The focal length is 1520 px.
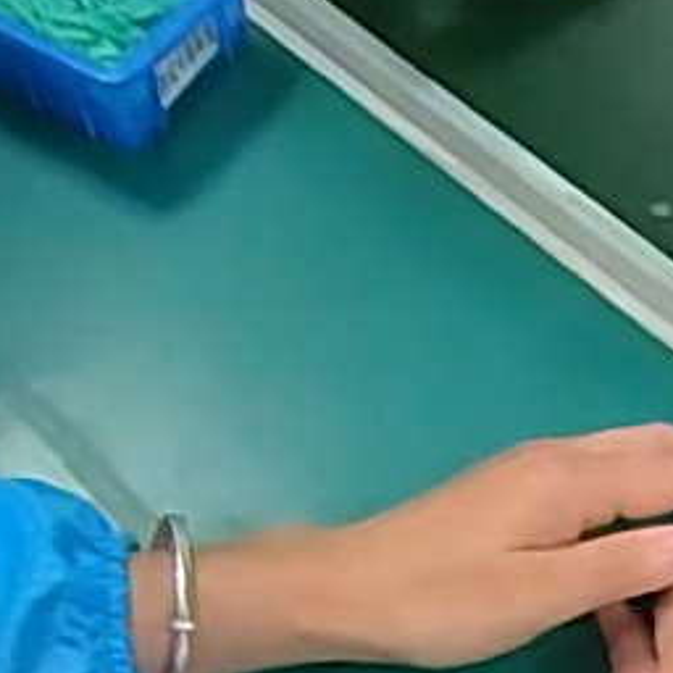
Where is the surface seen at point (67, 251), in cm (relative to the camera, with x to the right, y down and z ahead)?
(-11.1, -3.5, 64.0)

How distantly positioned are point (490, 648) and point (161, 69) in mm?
272

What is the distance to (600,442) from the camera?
499mm

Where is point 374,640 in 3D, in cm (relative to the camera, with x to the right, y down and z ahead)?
(1.2, 9.5, 47.2)

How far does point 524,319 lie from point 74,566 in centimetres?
22.5

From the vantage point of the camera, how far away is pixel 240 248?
0.633m

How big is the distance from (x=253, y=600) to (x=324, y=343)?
16.9cm

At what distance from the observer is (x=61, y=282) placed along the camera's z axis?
640mm

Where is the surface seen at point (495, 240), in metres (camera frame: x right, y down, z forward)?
(0.064, -0.039, 0.615)

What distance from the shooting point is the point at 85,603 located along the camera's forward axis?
0.459 m

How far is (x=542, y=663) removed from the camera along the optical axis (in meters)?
0.498

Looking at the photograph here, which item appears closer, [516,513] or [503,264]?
[516,513]

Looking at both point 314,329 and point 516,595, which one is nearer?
point 516,595

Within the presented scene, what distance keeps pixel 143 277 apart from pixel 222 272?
32 millimetres

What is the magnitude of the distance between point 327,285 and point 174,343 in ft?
0.219

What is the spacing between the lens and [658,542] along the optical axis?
1.557 ft

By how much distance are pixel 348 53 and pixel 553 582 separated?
29.2 cm

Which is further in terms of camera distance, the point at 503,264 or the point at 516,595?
the point at 503,264

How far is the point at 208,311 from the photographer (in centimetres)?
63.2

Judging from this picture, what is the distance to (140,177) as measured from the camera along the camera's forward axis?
636 millimetres

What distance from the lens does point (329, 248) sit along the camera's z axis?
0.626 metres
